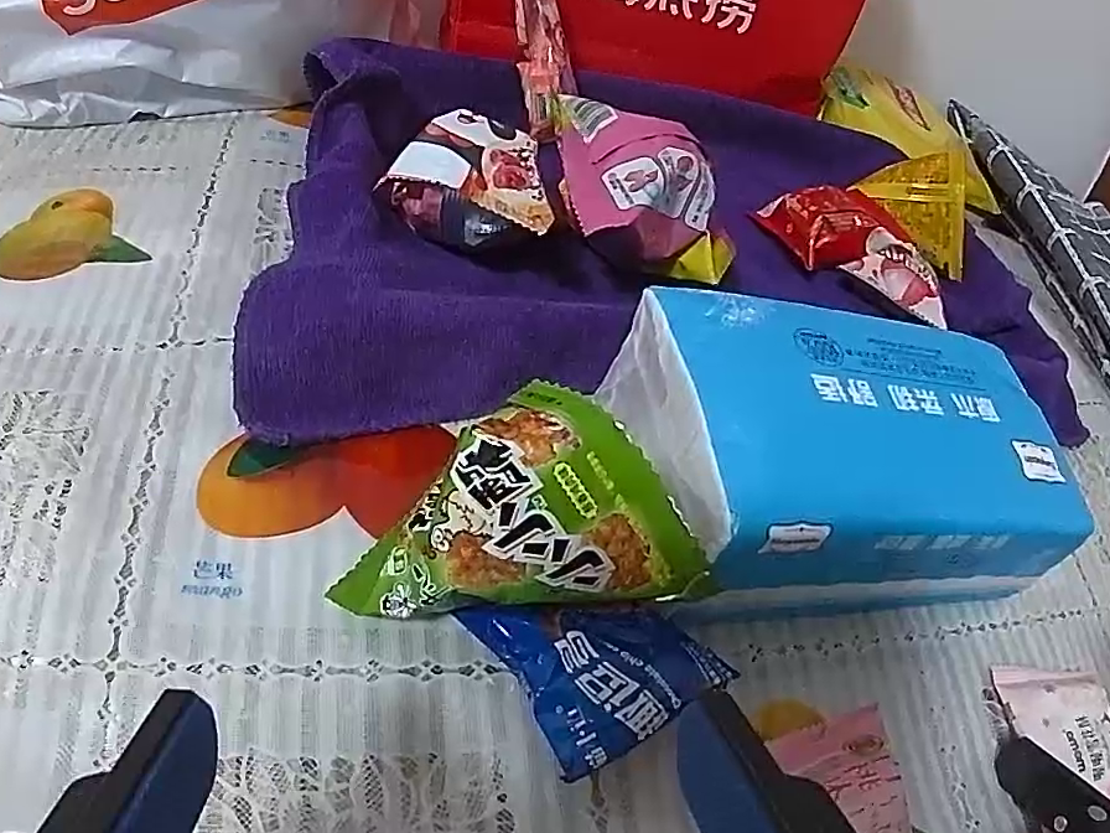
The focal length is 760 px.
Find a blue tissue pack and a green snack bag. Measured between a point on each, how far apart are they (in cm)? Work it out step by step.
Blue tissue pack: at (857, 438), depth ≈ 17.9 cm
Green snack bag: at (523, 524), depth ≈ 16.8 cm
Gap in the image plane ≈ 9.4 cm
Depth gap = 17.9 - 16.8 = 1.1 cm
Total distance = √(gap in the image plane² + depth gap²) = √(9.4² + 1.1²) = 9.5 cm
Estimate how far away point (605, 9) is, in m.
0.33
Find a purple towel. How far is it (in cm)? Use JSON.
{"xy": [337, 339], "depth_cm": 21.5}
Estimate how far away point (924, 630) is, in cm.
21.7
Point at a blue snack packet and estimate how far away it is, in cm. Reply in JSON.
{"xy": [603, 667], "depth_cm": 17.6}
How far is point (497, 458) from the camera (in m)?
0.17
